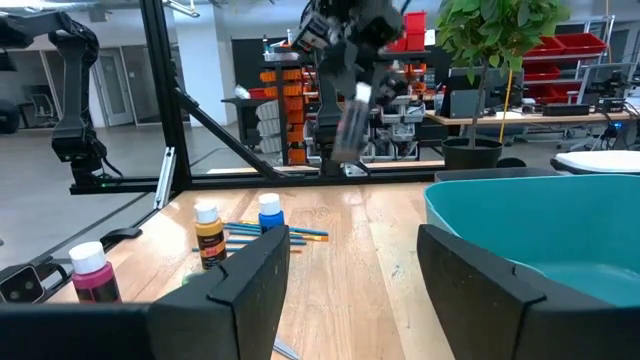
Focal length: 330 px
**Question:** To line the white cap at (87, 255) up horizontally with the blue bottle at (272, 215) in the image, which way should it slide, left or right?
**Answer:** right

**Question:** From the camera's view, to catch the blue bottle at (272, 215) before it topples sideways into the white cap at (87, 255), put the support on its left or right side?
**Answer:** left

